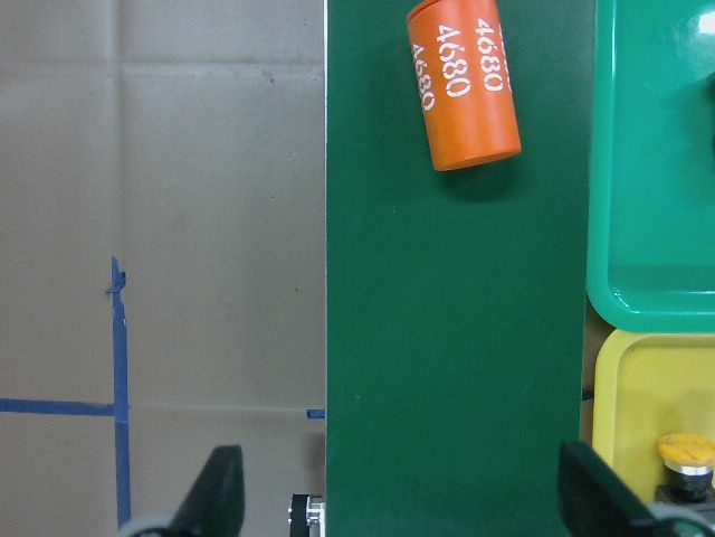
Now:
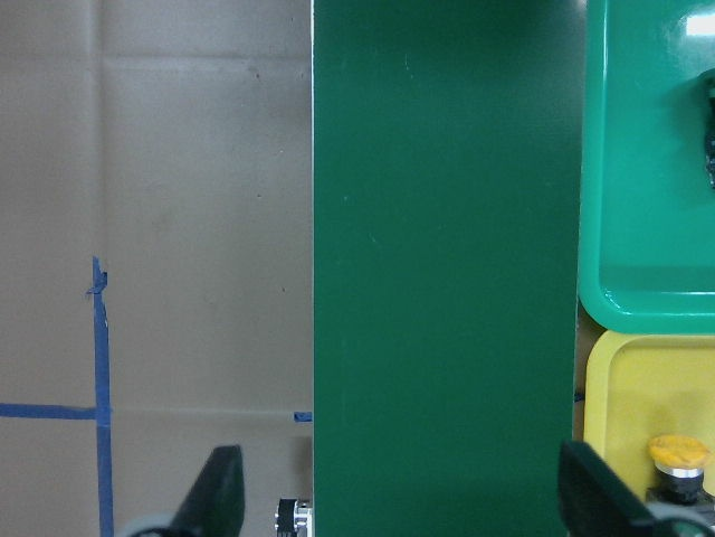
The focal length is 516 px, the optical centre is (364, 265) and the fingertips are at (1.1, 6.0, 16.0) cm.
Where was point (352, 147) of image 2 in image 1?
[365, 150]
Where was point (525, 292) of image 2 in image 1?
[534, 293]
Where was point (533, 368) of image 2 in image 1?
[541, 368]
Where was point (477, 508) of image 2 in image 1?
[485, 508]
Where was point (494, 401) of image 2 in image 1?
[502, 401]
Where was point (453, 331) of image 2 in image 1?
[463, 333]
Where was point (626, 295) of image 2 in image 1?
[634, 294]
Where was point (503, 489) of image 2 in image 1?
[510, 489]
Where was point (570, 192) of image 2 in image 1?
[579, 193]
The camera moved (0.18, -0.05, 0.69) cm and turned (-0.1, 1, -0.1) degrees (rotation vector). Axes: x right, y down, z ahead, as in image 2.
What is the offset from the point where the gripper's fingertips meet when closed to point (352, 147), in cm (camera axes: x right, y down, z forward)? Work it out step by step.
Match in image 1: (365, 150)
Lens distortion: small
Corrected for the turn = (365, 150) rotated by (0.1, -1, 0.1) degrees = (356, 149)
Parallax in x = 356 - 352 = 4 px, too small to triangulate
Estimated depth ≈ 28.1 cm
Right of the camera = (x - centre x) × depth / focal length = (352 - 364) × 28.1 / 516 = -0.7 cm
Down from the camera = (y - centre y) × depth / focal length = (147 - 265) × 28.1 / 516 = -6.4 cm
From the fingertips = (right, down, depth) - fingertips = (-0.7, -6.4, 28.1) - (1.1, 6.0, 16.0) = (-1.8, -12.4, 12.1) cm
Is that point where the fingertips would close? no
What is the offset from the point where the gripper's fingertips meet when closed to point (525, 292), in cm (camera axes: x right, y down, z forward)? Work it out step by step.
Match in image 1: (534, 293)
Lens distortion: small
Corrected for the turn = (534, 293) rotated by (0.1, -1, 0.1) degrees = (524, 292)
Parallax in x = 524 - 525 = -1 px, too small to triangulate
Estimated depth ≈ 28.9 cm
Right of the camera = (x - centre x) × depth / focal length = (525 - 364) × 28.9 / 516 = 9.0 cm
Down from the camera = (y - centre y) × depth / focal length = (292 - 265) × 28.9 / 516 = 1.5 cm
From the fingertips = (right, down, depth) - fingertips = (9.0, 1.5, 28.9) - (1.1, 6.0, 16.0) = (7.9, -4.5, 12.9) cm
Is that point where the fingertips would close? no
